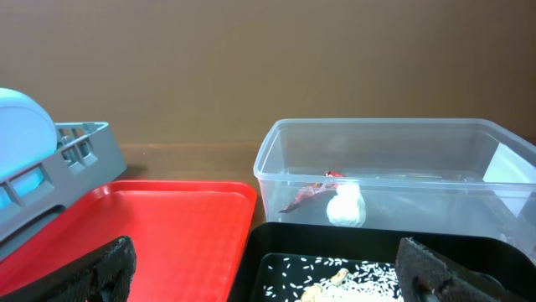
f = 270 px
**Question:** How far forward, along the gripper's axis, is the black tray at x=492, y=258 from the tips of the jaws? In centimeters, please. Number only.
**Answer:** 13.4

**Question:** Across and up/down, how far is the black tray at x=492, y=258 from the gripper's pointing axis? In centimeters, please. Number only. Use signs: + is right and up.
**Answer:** [23.1, -14.3]

